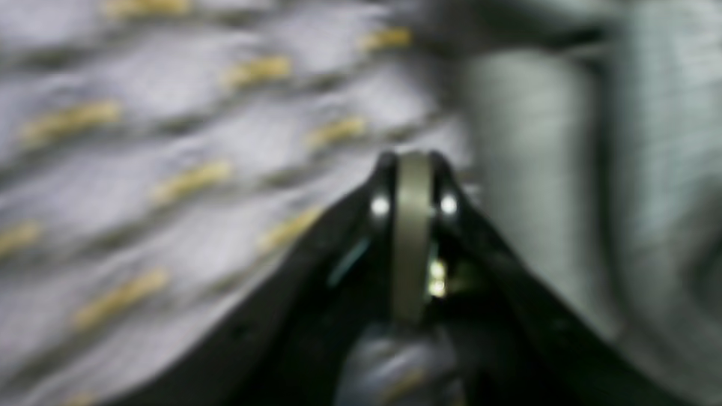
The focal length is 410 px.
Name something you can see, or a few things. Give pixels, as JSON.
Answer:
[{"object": "T-shirt", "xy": [663, 169]}]

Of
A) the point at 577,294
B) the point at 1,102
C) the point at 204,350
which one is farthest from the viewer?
the point at 577,294

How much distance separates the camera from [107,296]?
101 millimetres

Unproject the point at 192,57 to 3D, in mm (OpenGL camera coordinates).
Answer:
(-40, 35, -102)

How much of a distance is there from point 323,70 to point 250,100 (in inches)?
0.82

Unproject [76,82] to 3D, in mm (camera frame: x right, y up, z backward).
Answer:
(-62, 26, -96)

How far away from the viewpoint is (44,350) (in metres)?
0.098

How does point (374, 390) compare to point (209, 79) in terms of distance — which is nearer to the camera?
point (209, 79)

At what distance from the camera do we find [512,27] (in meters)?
0.104

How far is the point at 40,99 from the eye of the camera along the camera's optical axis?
9.4 centimetres

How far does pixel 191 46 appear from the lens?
0.102m

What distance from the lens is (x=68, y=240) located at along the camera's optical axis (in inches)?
3.85

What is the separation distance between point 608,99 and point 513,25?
0.036 metres

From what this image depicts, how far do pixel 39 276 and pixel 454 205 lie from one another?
9.4cm

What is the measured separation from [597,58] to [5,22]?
141mm

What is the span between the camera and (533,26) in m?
0.103

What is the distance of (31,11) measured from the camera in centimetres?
9.3

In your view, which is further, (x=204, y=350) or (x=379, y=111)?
(x=379, y=111)
